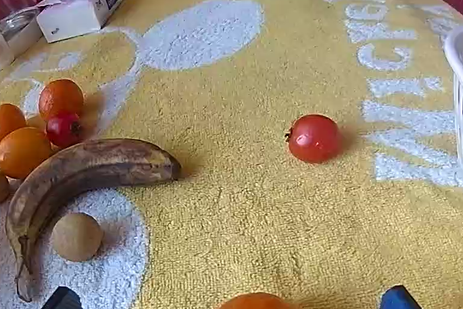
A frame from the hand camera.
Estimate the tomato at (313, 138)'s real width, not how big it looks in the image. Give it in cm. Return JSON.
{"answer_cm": 2.9}
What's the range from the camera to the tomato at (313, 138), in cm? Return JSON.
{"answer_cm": 19.4}
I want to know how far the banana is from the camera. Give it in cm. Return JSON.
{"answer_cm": 21.0}
